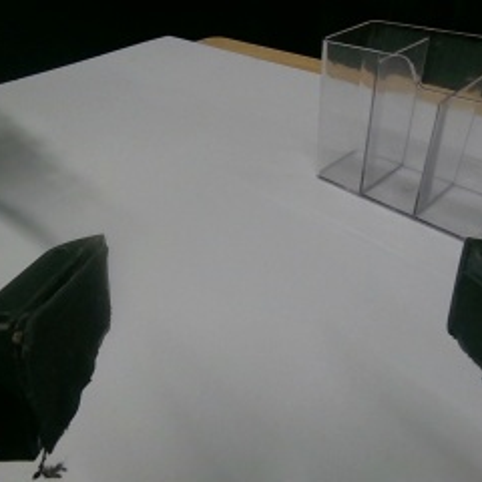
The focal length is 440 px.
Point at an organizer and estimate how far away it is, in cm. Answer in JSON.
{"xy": [438, 97], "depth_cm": 24.1}
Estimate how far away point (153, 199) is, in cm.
32.8
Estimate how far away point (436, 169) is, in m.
0.262
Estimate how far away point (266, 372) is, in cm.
20.7
